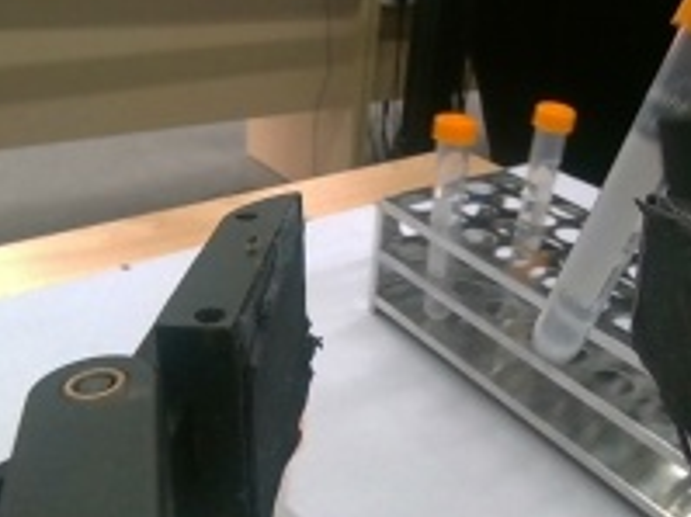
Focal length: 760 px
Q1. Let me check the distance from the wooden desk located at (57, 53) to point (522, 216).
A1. 134.5 cm

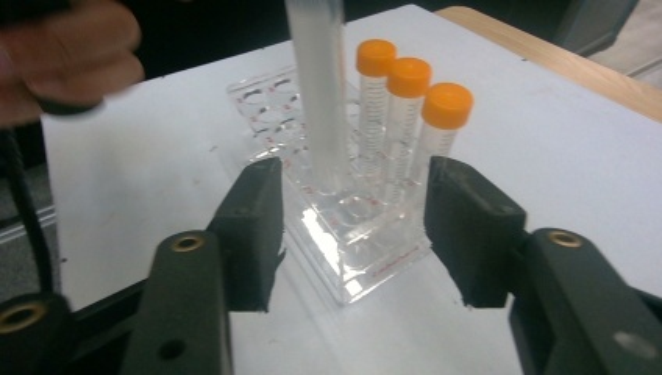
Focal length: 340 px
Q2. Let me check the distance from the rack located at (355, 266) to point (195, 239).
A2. 12.3 cm

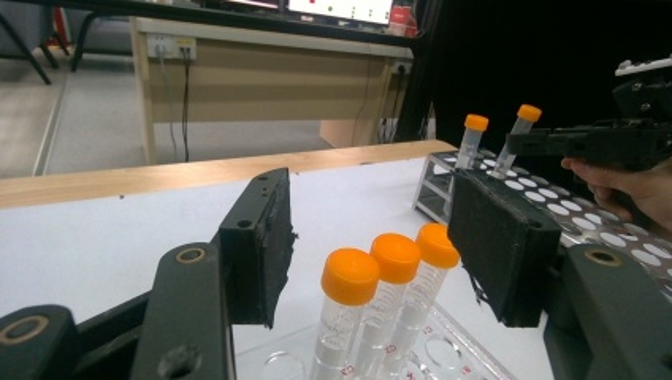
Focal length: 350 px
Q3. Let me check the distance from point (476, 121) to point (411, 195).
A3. 14.1 cm

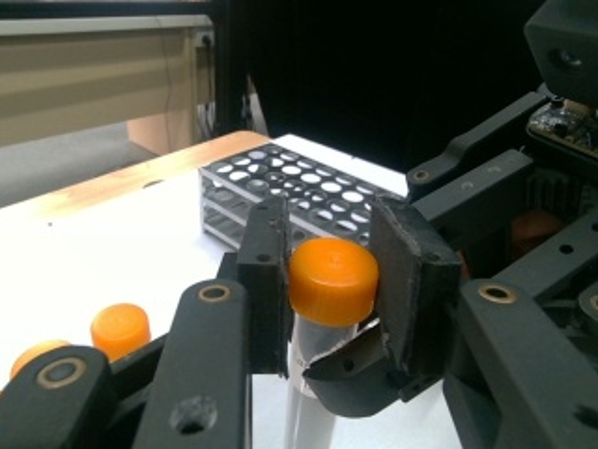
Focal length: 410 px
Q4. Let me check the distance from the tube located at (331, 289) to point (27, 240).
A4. 39.4 cm

